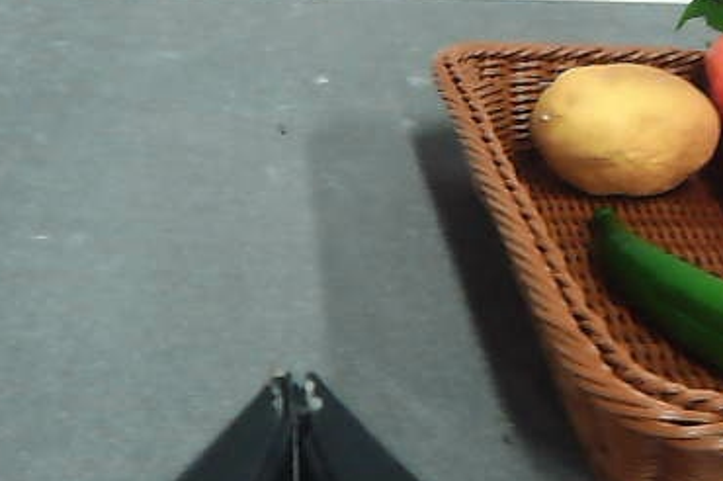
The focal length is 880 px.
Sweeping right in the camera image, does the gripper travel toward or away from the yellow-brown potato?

Toward.

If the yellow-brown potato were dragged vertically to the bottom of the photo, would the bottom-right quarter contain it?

Yes.

